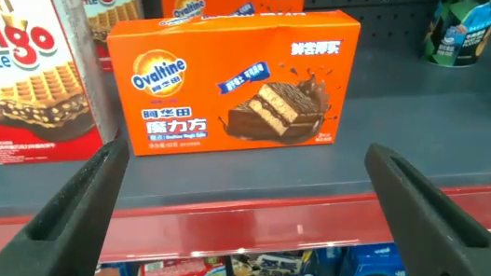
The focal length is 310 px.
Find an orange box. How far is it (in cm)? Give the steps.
Position in the image: (232, 81)
Edge pixels: (118, 88), (349, 76)
Size in pixels = sqrt((349 - 118)**2 + (88 - 76)**2) = 231 px
Physical size ~ 15.9 cm
Depth = focal length * physical size / size in pixels = 310 * 15.9 / 231 = 21.3 cm
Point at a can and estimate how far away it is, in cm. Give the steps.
Position in the image: (468, 15)
Edge pixels: (434, 16), (488, 38)
Size in pixels = sqrt((488 - 434)**2 + (38 - 16)**2) = 58 px
Physical size ~ 7.0 cm
Depth = focal length * physical size / size in pixels = 310 * 7.0 / 58 = 37.4 cm
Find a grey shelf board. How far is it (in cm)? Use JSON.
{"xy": [424, 108], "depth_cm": 31.2}
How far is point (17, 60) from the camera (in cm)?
19.5
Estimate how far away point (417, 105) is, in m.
0.317
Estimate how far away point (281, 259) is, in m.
0.456
